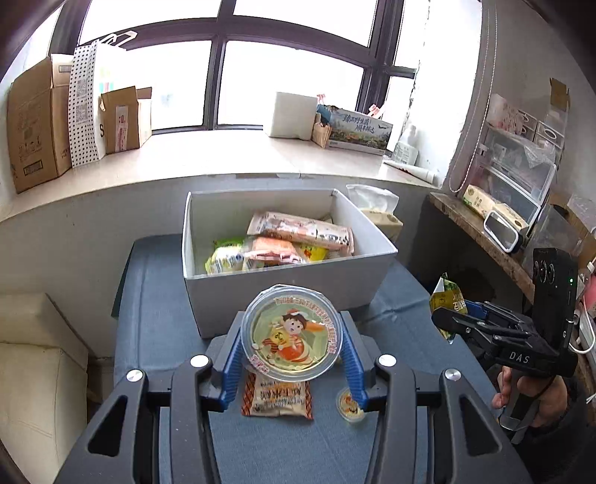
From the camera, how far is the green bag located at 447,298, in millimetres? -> It's about 174 millimetres away.
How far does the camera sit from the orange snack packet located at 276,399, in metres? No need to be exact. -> I'd say 0.23 metres.
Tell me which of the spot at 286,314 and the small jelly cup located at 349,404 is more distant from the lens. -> Looks like the small jelly cup located at 349,404.
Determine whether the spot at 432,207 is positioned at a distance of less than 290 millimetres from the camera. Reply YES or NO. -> NO.
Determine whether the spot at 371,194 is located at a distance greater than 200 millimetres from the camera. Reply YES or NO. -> YES.
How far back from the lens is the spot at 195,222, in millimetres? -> The camera is 386 millimetres from the spot at 195,222.
